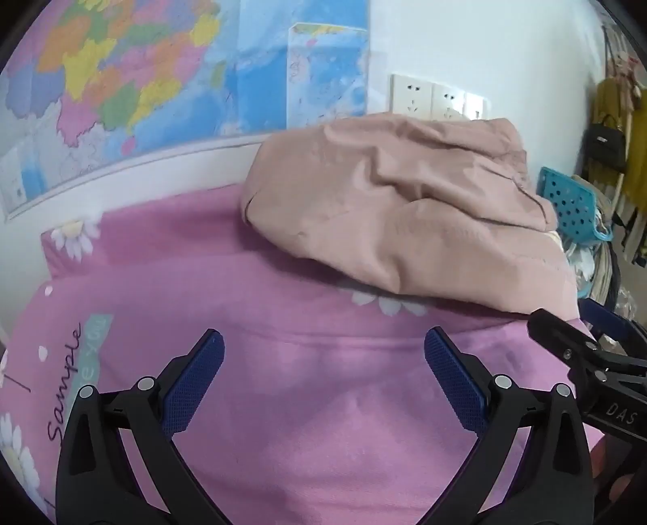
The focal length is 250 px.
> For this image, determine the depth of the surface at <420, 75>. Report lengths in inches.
13.3 in
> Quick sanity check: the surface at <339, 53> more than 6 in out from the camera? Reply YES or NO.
YES
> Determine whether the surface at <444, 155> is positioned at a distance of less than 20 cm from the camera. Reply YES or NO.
NO
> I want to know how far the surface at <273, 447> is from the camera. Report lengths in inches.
5.8 in
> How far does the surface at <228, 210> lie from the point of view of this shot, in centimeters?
38.7 cm
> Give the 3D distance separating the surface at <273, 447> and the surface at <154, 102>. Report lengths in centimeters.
46.5 cm
